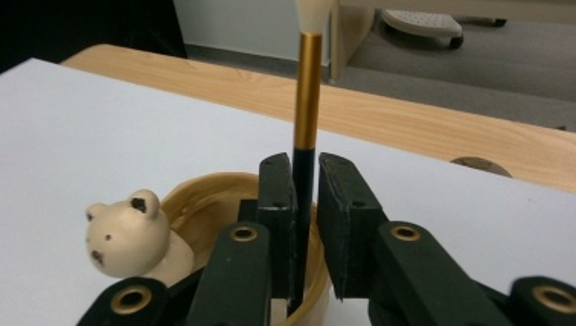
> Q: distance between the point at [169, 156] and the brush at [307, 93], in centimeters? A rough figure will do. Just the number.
22
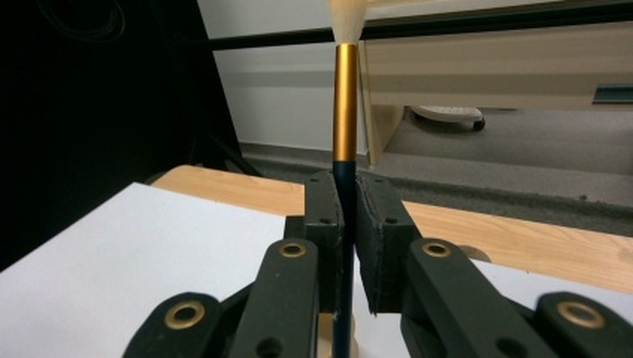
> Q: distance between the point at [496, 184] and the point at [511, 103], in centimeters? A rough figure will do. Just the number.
35
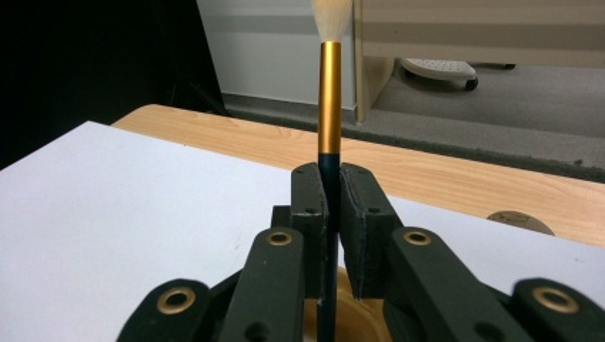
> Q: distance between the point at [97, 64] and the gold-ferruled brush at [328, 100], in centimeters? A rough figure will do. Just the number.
129
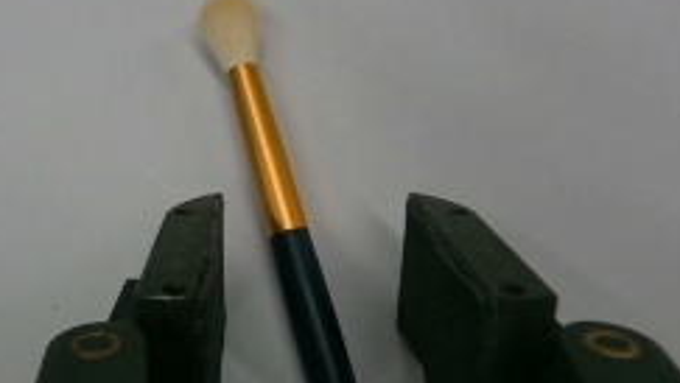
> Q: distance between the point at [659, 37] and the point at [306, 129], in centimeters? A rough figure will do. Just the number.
8
